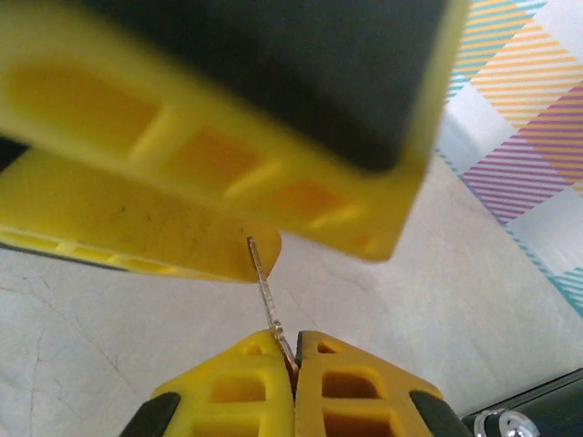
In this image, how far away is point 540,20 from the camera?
0.388 metres

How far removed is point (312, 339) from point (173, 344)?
0.555 ft

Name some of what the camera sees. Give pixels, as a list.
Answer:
- key (263,287)

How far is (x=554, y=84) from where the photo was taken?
0.397m

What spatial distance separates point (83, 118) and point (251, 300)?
0.241m

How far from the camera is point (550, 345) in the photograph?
0.377m

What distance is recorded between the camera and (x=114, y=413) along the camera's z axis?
0.641ft

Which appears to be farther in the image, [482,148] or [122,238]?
[482,148]

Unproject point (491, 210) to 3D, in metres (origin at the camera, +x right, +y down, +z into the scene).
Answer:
(0.280, -0.012, 0.488)

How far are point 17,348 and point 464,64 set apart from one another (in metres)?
0.530

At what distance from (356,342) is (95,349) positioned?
0.184 meters

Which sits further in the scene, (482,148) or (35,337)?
(482,148)

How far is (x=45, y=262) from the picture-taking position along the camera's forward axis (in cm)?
22.0

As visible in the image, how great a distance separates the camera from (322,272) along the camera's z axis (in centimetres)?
30.4

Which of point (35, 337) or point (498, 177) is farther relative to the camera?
point (498, 177)

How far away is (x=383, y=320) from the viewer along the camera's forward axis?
304 mm

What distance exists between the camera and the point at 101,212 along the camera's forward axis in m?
0.072

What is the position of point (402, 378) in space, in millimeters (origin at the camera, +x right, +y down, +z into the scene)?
(22, 30, 68)
